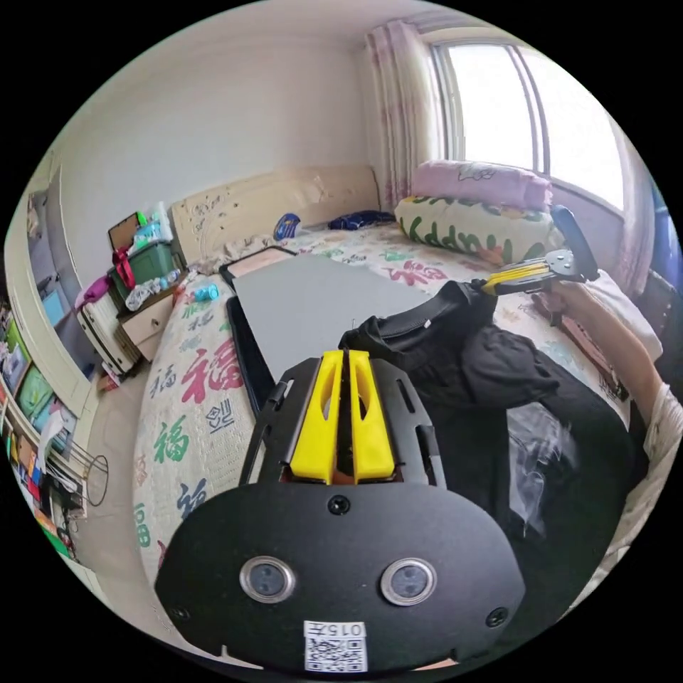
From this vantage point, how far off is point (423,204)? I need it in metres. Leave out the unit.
1.320
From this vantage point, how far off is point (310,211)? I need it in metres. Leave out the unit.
2.246
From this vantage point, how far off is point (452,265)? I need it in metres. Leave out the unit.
1.043
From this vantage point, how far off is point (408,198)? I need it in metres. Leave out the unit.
1.467
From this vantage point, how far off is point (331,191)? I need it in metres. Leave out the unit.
2.220
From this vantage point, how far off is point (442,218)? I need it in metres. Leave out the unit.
1.204
